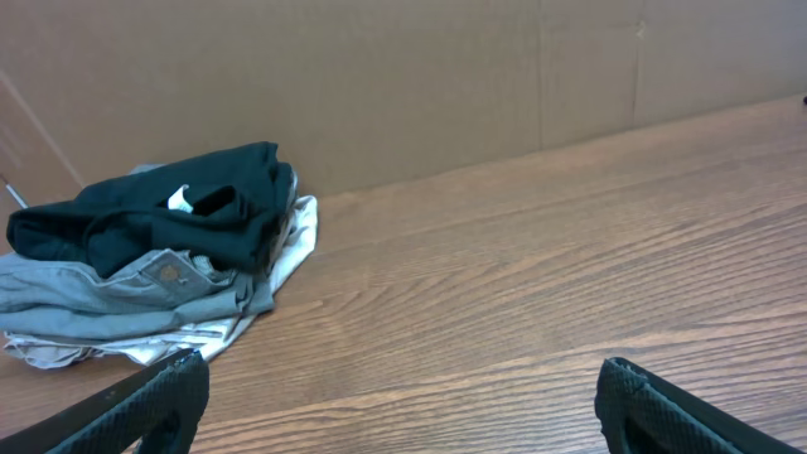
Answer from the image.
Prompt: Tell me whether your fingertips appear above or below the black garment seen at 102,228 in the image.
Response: Below

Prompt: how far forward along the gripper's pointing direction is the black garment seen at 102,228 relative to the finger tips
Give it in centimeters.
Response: 27.0 centimeters

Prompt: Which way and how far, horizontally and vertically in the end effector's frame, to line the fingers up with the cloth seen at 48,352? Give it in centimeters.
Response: Left 32.3 centimeters / down 19.0 centimeters

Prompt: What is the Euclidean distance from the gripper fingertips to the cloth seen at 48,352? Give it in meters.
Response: 0.429 meters

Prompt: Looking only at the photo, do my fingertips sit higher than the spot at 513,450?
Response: Yes

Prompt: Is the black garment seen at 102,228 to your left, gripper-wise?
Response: Yes

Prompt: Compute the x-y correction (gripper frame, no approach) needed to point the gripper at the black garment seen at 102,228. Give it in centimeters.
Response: Left 28.5 centimeters / down 9.6 centimeters

